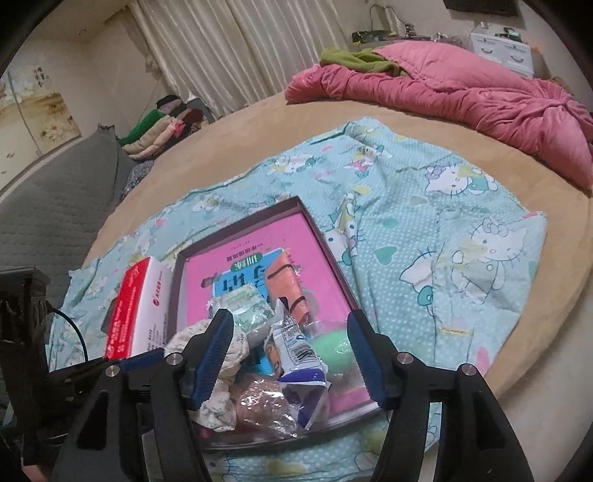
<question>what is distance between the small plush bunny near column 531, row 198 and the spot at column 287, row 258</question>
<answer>Not visible</answer>
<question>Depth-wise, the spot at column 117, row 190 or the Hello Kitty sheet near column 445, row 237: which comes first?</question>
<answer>The Hello Kitty sheet near column 445, row 237</answer>
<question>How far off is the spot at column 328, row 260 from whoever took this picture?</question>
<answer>27.4 cm</answer>
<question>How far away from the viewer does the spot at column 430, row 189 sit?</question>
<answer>28.3 cm</answer>
